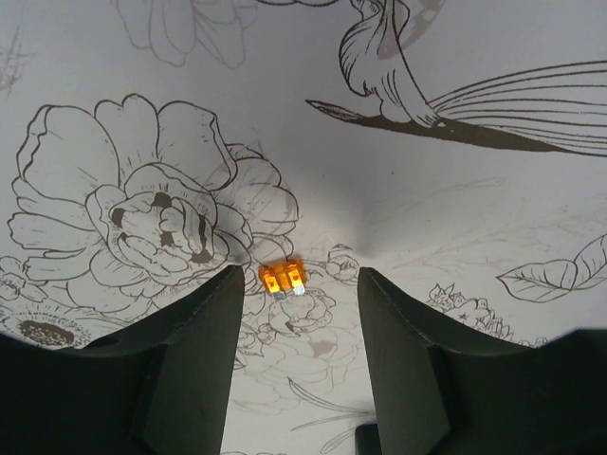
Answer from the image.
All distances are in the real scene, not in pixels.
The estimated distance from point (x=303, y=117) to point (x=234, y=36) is 33mm.
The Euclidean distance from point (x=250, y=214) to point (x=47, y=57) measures 82mm.
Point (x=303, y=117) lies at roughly 128mm from the camera.
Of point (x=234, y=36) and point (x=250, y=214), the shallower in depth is point (x=234, y=36).
